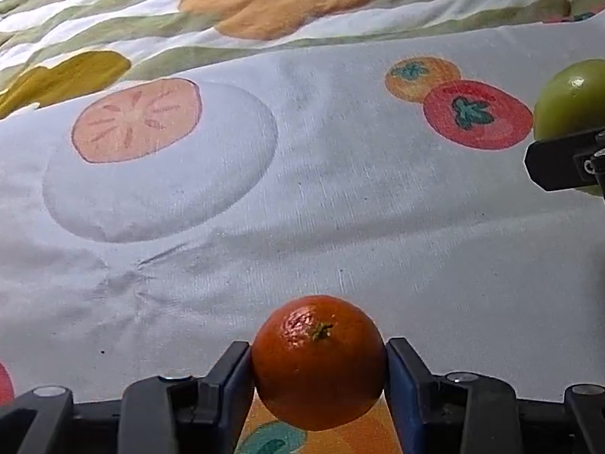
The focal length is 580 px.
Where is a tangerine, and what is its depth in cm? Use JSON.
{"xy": [319, 352], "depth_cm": 13.3}
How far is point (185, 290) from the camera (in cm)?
23.4
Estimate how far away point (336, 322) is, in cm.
13.7
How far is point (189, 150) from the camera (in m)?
0.297
